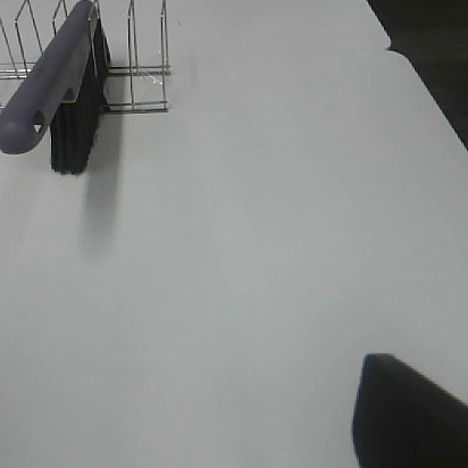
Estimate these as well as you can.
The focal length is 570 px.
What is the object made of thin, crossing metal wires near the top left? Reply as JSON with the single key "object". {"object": "wire rack or basket"}
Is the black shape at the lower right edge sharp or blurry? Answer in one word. Blurry
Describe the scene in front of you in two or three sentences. A mostly empty, pale surface fills most of the view. At the top left, an object with a rounded, dark greyish-purple handle and a black lower part is next to something made of thin metal wires. A blurry black shape, probably part of the gripper, juts in at the lower right.
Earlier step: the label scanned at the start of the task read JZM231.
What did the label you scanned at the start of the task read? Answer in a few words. It read JZM231.
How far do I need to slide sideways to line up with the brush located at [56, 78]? Roughly 8.4 cm to the left.
